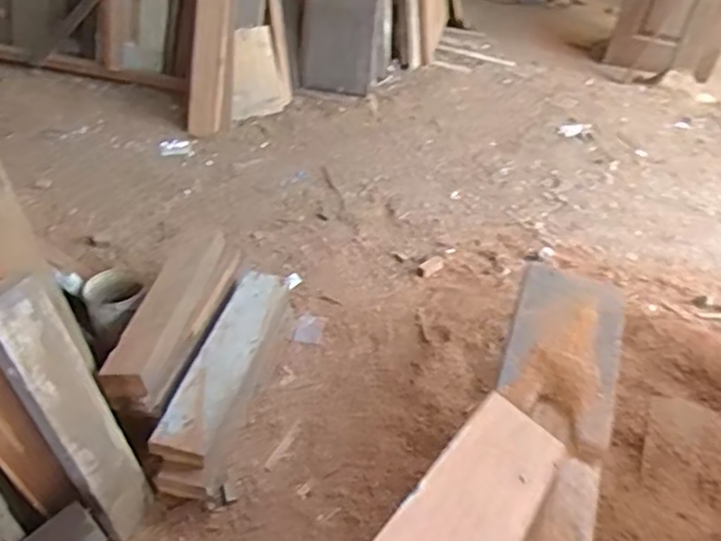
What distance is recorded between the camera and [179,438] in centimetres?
155.5

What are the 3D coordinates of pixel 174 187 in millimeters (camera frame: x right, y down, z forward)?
(-721, -320, 2589)

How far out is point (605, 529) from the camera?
1.15 metres

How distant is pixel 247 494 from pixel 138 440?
29.6cm

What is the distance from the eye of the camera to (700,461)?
4.201ft

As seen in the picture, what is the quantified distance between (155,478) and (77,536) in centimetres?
29.1

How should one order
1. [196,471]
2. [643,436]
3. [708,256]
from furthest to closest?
1. [708,256]
2. [196,471]
3. [643,436]

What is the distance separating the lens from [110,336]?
183.6cm

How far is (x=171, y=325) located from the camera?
1.69 m

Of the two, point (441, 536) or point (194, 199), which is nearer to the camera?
point (441, 536)

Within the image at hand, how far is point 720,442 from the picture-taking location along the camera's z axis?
1.32 meters

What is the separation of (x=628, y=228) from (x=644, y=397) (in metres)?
1.31

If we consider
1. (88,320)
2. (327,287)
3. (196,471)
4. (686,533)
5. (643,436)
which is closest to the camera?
(686,533)

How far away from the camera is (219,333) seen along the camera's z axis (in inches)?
71.85

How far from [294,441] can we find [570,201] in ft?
5.31

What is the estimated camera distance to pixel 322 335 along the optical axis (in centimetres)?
207.7

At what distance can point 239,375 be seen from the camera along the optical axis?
5.564 feet

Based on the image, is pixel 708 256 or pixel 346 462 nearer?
pixel 346 462

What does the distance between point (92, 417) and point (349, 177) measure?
5.332 ft

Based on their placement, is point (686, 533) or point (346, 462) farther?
point (346, 462)

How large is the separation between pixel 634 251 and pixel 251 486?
170.7cm

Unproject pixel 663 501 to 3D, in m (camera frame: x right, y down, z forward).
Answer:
(0.545, 0.416, 1.203)

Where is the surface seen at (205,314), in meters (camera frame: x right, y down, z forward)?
(-0.431, 0.124, 1.863)
